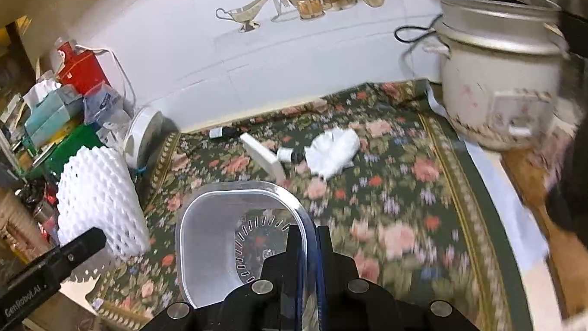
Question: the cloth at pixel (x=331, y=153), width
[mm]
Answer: 109 millimetres wide.

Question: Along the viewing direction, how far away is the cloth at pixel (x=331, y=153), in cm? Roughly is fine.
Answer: About 48 centimetres.

